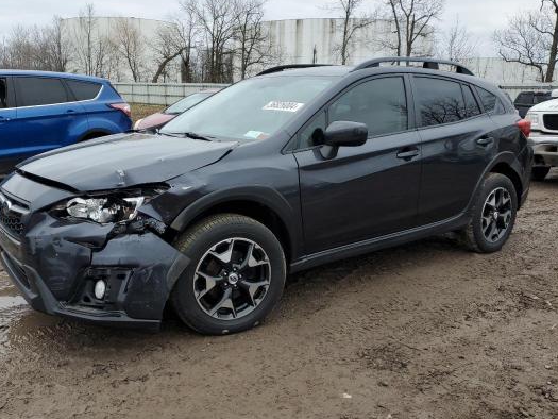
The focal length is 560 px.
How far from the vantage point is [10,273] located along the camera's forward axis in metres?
3.41

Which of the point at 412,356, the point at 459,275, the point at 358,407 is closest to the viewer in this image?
the point at 358,407

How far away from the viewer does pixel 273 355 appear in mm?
3240

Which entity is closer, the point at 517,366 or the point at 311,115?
the point at 517,366

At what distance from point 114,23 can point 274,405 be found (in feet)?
170

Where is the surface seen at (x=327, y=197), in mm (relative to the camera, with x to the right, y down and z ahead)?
(329, -82, 3791)

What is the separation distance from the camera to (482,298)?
420 cm

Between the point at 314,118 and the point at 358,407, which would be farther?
the point at 314,118

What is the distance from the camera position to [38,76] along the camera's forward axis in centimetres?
821

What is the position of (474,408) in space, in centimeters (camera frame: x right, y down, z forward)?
(95, 97, 277)

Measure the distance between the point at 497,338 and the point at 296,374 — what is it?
137cm

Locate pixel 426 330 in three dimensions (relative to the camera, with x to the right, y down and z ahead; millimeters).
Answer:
(949, 776, 3640)

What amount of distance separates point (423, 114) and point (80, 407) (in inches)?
131

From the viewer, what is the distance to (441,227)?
4.70 meters

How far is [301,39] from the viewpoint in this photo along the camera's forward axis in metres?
47.9

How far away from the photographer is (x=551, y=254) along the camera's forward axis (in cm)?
530

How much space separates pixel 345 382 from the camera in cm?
298

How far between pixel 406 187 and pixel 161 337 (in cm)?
213

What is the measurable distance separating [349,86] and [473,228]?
6.22 feet

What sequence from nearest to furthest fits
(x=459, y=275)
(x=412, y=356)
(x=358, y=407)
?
1. (x=358, y=407)
2. (x=412, y=356)
3. (x=459, y=275)

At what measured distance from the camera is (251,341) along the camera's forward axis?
134 inches

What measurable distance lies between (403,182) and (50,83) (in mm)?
6154

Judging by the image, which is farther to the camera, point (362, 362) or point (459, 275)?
point (459, 275)
